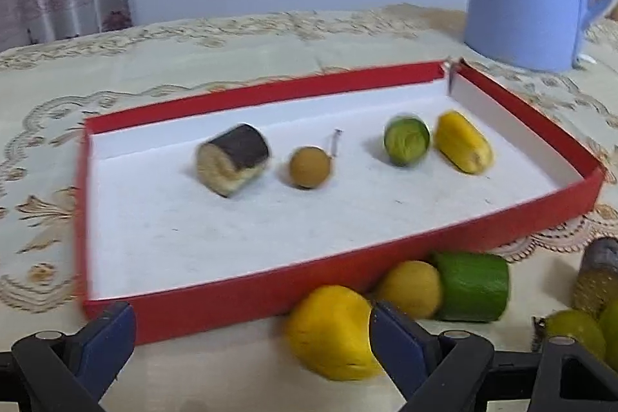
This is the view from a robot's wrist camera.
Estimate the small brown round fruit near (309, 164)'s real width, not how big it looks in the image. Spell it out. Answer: Twenty-seven millimetres.
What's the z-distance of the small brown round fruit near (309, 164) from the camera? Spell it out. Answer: Two hundred ninety-six millimetres.
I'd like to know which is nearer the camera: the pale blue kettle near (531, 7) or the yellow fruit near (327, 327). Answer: The yellow fruit.
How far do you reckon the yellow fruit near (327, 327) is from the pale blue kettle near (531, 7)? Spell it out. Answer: Four hundred sixty-nine millimetres.
